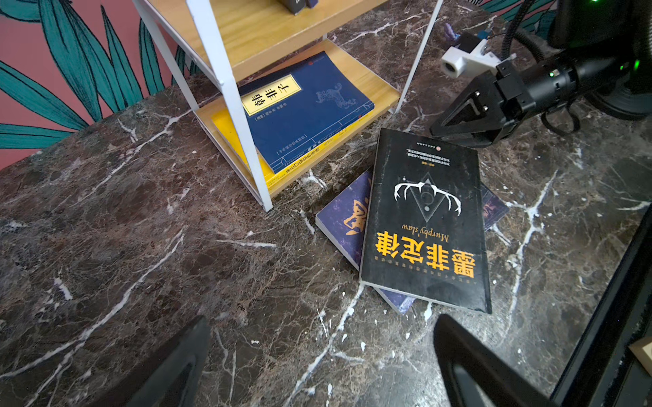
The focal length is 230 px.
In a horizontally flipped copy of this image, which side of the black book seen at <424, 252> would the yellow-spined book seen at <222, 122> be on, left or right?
right
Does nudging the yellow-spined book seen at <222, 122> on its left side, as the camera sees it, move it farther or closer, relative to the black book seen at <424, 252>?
closer
